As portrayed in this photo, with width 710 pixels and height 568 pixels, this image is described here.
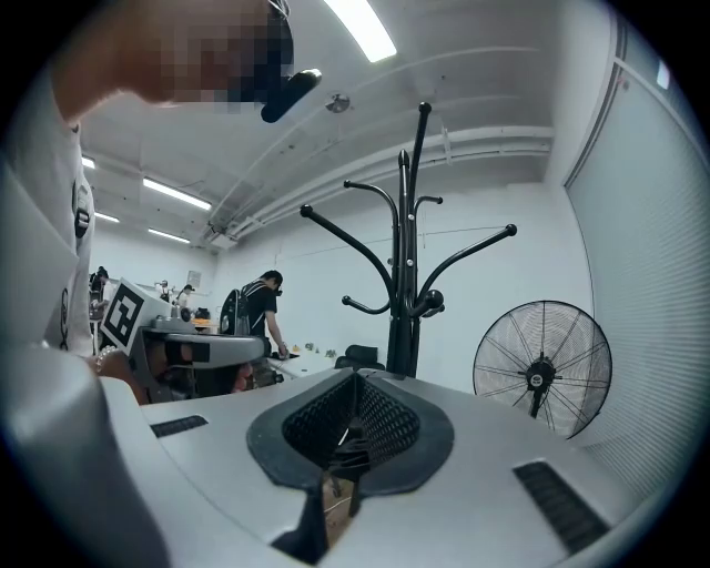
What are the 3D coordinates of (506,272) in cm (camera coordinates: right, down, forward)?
(127.2, -9.9, 113.8)

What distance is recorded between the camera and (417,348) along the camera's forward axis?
0.907 ft

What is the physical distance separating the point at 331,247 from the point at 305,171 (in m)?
1.38

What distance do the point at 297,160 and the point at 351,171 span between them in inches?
55.53

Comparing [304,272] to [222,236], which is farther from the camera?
[222,236]

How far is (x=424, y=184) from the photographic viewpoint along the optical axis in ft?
5.47

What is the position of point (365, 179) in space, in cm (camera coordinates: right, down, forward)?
(10.0, -111.2, 160.6)

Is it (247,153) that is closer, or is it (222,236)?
(247,153)

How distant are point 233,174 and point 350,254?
2.66 meters

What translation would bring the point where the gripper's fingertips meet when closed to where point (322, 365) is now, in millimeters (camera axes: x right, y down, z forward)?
(-350, 809, 1545)

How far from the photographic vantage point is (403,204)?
1.033 feet

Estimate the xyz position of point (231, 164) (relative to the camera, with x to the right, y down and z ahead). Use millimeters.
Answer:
(-2103, -2014, 2080)

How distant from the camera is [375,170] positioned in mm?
1488

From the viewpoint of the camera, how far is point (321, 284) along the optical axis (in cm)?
213.2

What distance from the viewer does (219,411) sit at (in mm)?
46

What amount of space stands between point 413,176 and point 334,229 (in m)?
0.19

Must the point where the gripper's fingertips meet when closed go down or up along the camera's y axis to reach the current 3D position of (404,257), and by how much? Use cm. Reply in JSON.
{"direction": "up", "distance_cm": 10.0}

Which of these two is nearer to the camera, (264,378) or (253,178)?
(264,378)

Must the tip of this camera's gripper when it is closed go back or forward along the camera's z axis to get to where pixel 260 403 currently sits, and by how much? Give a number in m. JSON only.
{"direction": "back", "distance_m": 0.047}

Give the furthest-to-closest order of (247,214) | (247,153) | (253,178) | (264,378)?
1. (247,214)
2. (253,178)
3. (247,153)
4. (264,378)

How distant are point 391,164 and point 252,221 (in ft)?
7.77

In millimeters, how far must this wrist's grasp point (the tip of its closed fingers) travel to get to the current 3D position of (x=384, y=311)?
218

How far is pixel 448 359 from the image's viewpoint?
49.46 inches

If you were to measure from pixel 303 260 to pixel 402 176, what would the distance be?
2.25m

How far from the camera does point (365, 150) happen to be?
6.074 feet

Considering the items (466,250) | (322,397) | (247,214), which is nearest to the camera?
(322,397)

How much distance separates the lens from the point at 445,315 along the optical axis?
1347mm
